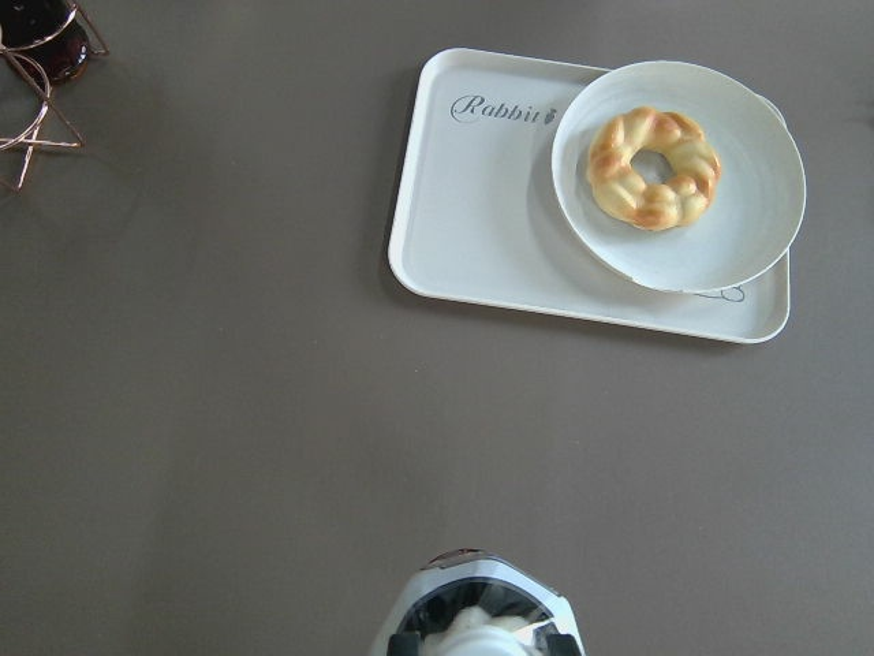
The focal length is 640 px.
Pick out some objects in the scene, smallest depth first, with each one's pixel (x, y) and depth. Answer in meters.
dark glass bottle: [23, 23]; 0.456 m
braided bread ring: [619, 190]; 0.479 m
white rectangular tray: [478, 216]; 0.499 m
white plate: [755, 216]; 0.500 m

